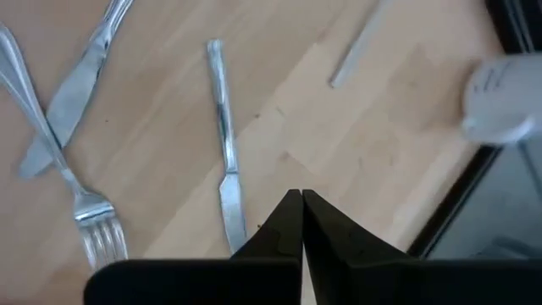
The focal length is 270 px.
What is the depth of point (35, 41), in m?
0.172
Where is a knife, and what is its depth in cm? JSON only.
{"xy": [72, 97], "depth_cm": 18.5}
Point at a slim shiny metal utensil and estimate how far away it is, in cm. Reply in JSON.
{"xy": [230, 186], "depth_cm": 24.5}
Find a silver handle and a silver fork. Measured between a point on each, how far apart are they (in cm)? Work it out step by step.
Silver handle: at (221, 90), depth ≈ 22.5 cm
Silver fork: at (95, 215), depth ≈ 20.6 cm
Offset across the image ≈ 13.6 cm
Depth offset = 22.5 - 20.6 = 1.9 cm
Straight-line distance = √(offset across the image² + depth offset²) = √(13.6² + 1.9²) = 13.7 cm
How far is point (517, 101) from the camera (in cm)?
29.7
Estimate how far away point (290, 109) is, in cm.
25.5
